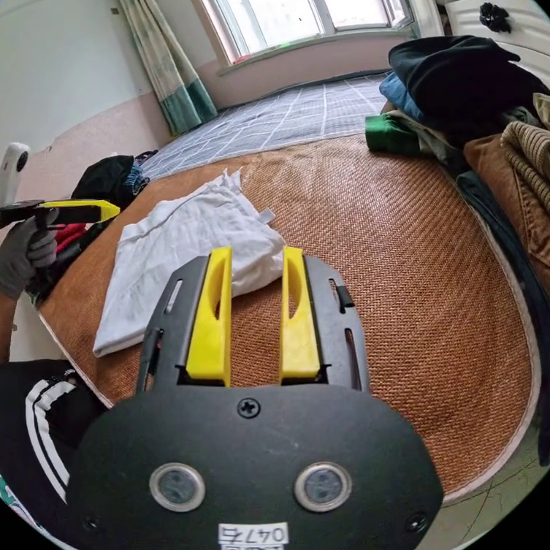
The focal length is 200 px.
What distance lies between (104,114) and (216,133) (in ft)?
4.61

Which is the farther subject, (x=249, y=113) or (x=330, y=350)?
(x=249, y=113)

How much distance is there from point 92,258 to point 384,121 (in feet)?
3.38

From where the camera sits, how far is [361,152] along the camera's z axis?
0.46m

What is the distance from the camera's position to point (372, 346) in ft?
0.68

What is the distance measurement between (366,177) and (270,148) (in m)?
0.43

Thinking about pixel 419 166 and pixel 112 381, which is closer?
pixel 112 381

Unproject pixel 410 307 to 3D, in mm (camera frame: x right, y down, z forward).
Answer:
(161, 41, 216)

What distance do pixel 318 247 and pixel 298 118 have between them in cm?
91.2

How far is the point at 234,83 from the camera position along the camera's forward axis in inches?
65.83

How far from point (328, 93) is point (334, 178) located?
4.462ft

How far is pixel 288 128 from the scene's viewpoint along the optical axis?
77.4cm

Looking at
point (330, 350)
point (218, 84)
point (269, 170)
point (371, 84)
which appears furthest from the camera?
point (218, 84)

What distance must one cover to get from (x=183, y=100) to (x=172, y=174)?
1.74 m

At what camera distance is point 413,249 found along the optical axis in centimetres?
25.7

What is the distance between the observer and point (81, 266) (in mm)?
551

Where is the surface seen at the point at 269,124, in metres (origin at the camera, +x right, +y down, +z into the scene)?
(-0.020, -0.790, 0.905)

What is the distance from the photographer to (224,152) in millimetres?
785

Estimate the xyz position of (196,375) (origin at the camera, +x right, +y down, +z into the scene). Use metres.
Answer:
(-0.026, 0.034, 0.062)

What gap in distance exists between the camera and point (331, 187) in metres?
0.40

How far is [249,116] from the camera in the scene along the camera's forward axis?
4.011 feet

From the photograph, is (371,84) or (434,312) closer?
(434,312)

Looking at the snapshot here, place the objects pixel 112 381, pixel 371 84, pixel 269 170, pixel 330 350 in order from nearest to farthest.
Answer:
pixel 330 350, pixel 112 381, pixel 269 170, pixel 371 84
